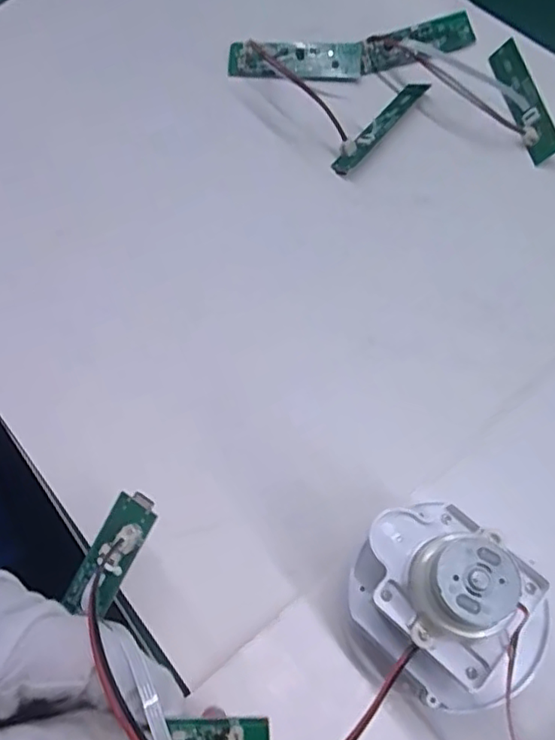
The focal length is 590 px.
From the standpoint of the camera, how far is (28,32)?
429 mm

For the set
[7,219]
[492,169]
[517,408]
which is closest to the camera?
[517,408]

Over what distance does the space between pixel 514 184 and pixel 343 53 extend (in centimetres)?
13.6

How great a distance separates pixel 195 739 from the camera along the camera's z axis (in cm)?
16.9

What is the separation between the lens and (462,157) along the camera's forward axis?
1.142 ft

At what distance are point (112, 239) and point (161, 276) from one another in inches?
2.56

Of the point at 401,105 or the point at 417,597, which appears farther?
the point at 401,105

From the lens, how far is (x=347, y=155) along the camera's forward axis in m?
0.342

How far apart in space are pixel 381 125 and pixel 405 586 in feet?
0.886

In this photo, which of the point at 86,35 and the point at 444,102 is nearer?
the point at 444,102

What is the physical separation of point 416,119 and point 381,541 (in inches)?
10.43

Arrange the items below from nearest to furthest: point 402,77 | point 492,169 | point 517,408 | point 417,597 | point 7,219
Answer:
point 417,597
point 517,408
point 492,169
point 402,77
point 7,219

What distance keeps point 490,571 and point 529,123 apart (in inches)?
10.99

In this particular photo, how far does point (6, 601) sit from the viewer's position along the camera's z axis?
0.164m

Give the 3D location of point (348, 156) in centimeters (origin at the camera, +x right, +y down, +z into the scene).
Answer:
(4.1, -12.3, 34.1)

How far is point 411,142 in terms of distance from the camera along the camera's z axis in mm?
349

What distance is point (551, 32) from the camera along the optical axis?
1454 millimetres

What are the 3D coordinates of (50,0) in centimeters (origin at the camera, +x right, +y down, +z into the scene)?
(-16.7, -27.2, 43.0)

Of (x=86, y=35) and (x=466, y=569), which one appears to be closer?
(x=466, y=569)

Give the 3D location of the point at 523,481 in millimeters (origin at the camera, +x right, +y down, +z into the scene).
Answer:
(111, 51, 271)

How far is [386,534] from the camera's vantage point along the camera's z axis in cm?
20.3

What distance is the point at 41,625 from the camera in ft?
0.523

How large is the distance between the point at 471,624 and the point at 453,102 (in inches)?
12.23
